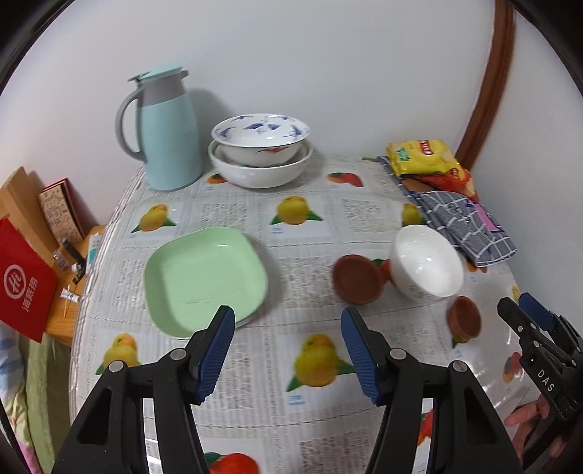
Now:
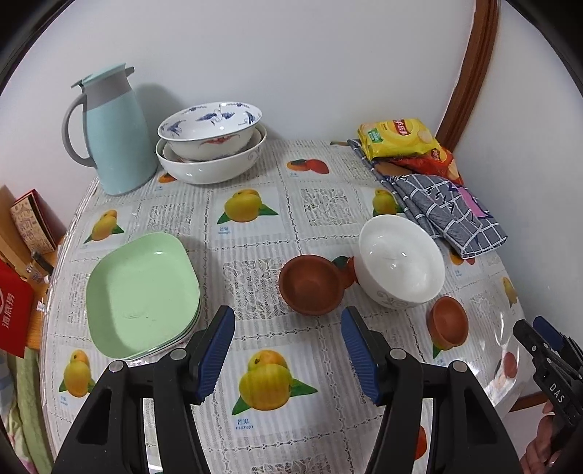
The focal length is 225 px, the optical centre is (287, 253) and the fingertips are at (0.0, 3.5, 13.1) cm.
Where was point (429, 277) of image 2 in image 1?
[450, 280]
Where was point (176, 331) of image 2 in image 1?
[240, 316]
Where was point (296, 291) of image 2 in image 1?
[344, 285]
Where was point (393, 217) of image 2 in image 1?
[421, 227]
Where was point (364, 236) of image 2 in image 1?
[398, 241]
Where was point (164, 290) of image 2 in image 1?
[226, 279]
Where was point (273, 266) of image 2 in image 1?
[321, 264]
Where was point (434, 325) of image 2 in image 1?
[454, 321]
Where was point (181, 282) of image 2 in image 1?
[244, 272]
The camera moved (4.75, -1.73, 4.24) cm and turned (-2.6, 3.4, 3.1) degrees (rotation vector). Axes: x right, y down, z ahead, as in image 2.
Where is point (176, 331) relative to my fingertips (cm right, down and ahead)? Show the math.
In image 1: (240, 316)
Lens distortion: too large to triangulate
Estimated depth ≈ 20.0 cm
Right of the camera ≈ -11.4 cm
Down from the camera ≈ 8.0 cm
From the fingertips = (right, down, depth) - fingertips = (-11.4, 8.0, 20.0) - (0.0, 3.5, 13.1) = (-11.4, 4.5, 6.9) cm
Between the fingers? no
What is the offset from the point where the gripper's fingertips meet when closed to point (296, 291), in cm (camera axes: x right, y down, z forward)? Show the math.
In image 1: (344, 285)
Lens distortion: small
Corrected for the turn = (344, 285) rotated by (2.6, -3.4, -3.1) degrees = (331, 272)
Shift in x = 331 - 296 = 35 px
Pixels from centre = 331 - 287 = 44 px
Depth = (focal length × move right - pixels from centre × move ahead) / shift = (225 × 4.75 - 44 × 4.24) / 35 = (1068.75 - 186.56) / 35 = 882.19 / 35 = 25.2 cm
Right of the camera = (x - centre x) × depth / focal length = (296 - 287) × 25.2 / 225 = 1.0 cm
Down from the camera = (y - centre y) × depth / focal length = (291 - 253) × 25.2 / 225 = 4.3 cm
From the fingertips = (right, down, depth) - fingertips = (1.0, 4.3, 25.2) - (0.0, 3.5, 13.1) = (1.0, 0.8, 12.1) cm
Between the fingers? no
